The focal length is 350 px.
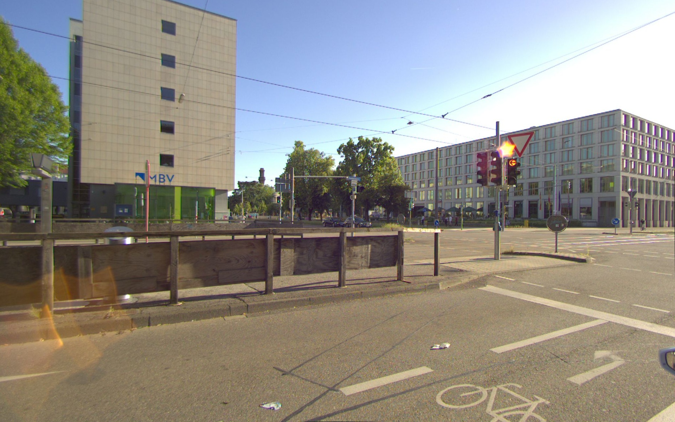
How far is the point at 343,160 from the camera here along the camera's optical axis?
236 feet

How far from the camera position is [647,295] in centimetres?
669

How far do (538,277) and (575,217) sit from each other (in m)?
74.8

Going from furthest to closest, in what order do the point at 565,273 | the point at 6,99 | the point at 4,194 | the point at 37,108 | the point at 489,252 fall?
the point at 4,194 → the point at 37,108 → the point at 6,99 → the point at 489,252 → the point at 565,273

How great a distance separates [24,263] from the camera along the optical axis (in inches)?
168

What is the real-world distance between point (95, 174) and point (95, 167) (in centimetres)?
62

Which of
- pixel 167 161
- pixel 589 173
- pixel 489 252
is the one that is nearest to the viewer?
pixel 489 252

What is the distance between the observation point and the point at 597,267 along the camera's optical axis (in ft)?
32.5

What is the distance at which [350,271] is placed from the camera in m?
8.08

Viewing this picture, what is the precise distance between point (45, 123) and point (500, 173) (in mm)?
31770

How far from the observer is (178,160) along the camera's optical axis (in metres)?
36.3

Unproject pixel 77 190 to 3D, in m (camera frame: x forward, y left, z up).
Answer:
(43.17, 32.81, 2.79)

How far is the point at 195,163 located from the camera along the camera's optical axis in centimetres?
3715

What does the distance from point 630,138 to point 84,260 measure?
9617 cm

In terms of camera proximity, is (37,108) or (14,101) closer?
(14,101)

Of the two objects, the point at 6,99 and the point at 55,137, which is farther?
the point at 55,137

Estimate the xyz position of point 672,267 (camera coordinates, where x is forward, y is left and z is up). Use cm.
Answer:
(1019, -977, -153)

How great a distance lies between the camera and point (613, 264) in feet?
34.6

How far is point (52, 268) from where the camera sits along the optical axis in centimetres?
439

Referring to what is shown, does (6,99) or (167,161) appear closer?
(6,99)

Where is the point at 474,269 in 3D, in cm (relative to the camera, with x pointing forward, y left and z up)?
(893, -346, -139)

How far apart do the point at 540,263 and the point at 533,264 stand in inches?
17.6

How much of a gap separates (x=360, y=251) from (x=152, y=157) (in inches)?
1374
